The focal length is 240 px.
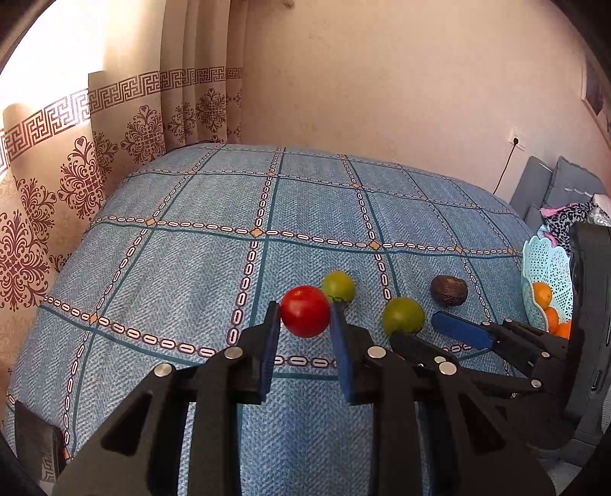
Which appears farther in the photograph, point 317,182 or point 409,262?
point 317,182

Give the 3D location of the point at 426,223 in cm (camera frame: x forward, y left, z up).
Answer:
(29.6, -17.4, 3.9)

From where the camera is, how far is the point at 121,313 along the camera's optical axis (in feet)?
0.482

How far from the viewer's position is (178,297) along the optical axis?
17.1 cm

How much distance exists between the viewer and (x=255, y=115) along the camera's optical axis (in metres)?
0.946

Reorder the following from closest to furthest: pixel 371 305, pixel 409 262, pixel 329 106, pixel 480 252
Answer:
pixel 371 305 → pixel 409 262 → pixel 480 252 → pixel 329 106

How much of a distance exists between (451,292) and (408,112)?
104.8 centimetres

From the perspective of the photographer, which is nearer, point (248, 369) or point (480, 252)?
point (248, 369)

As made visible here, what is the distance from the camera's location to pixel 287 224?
0.830ft

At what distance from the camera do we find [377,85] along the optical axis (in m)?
0.821

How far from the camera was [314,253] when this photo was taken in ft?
0.760

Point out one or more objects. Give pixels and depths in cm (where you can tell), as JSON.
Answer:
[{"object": "basket", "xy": [544, 267]}, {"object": "small green tomato", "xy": [338, 286], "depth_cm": 18.0}, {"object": "red tomato", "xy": [305, 311], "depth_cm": 11.9}, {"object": "bed", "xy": [191, 237], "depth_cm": 22.0}]

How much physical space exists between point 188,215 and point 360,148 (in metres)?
0.998

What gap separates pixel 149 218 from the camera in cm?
23.2

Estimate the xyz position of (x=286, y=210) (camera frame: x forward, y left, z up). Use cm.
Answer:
(27.1, 1.9, 4.7)

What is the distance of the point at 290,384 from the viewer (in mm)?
137

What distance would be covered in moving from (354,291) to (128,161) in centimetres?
52.1

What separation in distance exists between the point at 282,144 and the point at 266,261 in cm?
97.9
